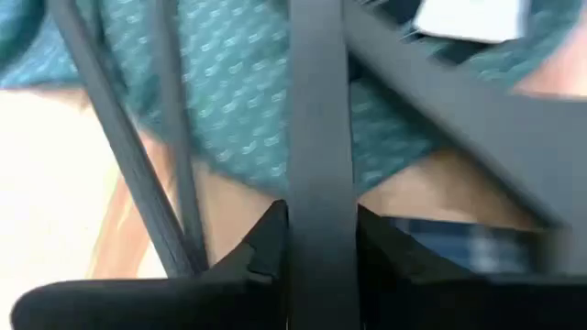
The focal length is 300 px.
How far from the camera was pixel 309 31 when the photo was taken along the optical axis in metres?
0.109

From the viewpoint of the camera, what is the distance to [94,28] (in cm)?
14.4

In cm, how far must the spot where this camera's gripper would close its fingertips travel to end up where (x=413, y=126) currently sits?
4.8

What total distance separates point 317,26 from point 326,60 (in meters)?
0.016

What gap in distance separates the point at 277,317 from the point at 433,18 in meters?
0.121

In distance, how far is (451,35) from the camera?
11.3 cm

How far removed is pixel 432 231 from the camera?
109 millimetres

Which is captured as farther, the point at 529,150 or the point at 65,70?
the point at 65,70

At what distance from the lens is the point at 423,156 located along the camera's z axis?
0.364 ft

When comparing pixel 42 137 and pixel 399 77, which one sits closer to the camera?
pixel 399 77

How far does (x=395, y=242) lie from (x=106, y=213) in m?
0.124

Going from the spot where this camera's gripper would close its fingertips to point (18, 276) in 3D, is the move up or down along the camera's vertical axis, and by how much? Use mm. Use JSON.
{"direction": "down", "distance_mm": 31}

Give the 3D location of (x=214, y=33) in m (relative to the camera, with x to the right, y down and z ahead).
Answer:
(-0.035, -0.060, 0.134)

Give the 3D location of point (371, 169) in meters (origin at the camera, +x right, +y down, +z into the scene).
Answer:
(0.030, 0.001, 0.112)

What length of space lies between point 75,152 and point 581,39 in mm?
230

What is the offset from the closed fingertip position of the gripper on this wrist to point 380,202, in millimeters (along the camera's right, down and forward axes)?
(24, -5, 7)

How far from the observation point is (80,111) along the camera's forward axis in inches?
5.69

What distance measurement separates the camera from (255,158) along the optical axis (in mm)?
119

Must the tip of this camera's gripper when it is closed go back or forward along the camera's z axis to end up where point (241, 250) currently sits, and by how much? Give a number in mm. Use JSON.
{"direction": "back", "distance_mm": 41}

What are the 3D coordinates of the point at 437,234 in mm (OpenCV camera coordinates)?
(54, 25, 109)

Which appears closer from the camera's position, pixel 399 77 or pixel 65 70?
pixel 399 77

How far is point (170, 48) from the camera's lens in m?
0.138

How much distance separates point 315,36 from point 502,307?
98 millimetres

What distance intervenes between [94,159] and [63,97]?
3.9cm

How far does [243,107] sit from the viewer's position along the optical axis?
0.407 ft
